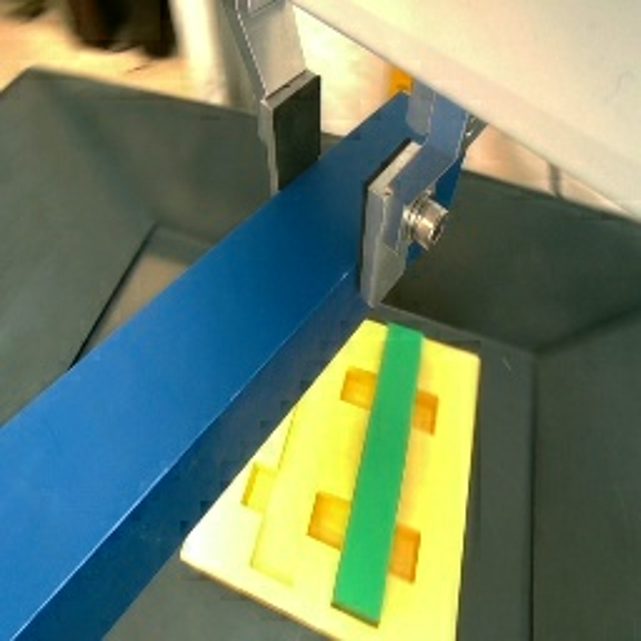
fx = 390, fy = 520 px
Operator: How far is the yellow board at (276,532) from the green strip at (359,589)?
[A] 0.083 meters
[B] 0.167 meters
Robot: A
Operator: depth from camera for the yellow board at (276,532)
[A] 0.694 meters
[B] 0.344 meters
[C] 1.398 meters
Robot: B
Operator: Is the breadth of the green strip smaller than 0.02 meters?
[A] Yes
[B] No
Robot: B
